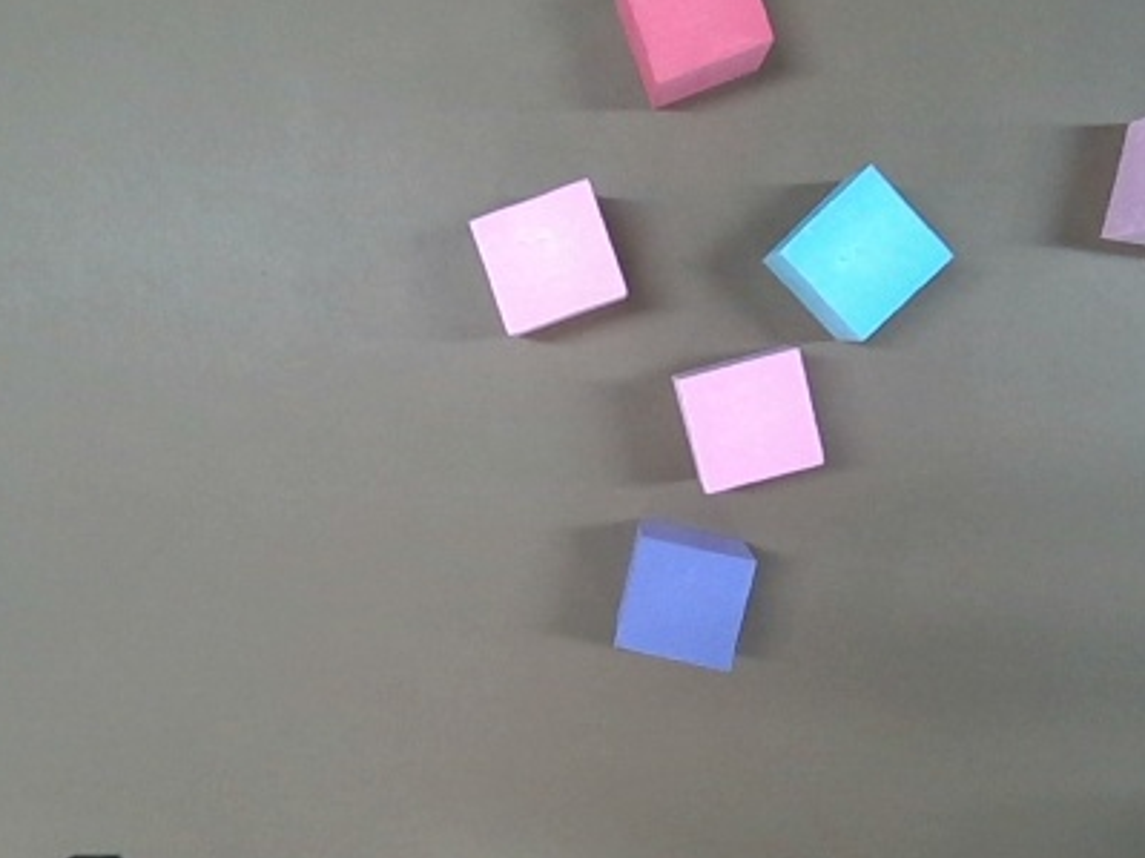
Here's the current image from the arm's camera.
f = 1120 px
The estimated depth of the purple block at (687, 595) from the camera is 23 inches.
